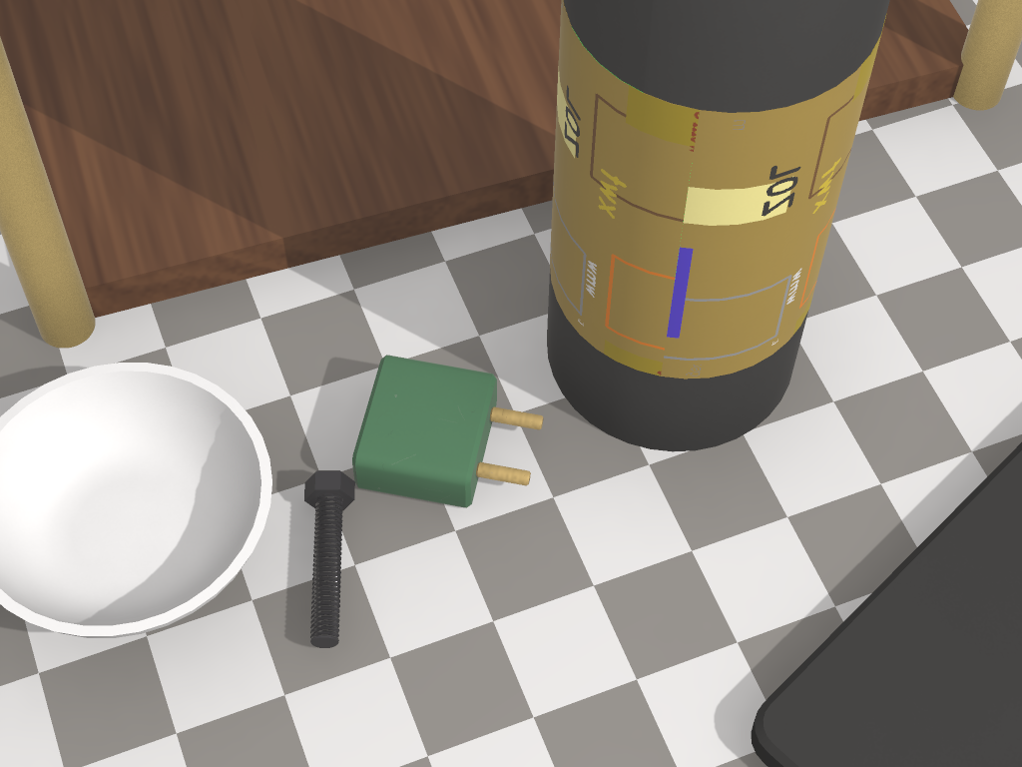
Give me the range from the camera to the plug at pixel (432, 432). 503 mm.
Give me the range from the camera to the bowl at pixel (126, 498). 506 mm.
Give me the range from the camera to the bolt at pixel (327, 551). 492 mm.
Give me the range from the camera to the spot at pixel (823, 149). 418 mm.
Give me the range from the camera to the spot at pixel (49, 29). 588 mm.
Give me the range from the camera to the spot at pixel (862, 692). 468 mm.
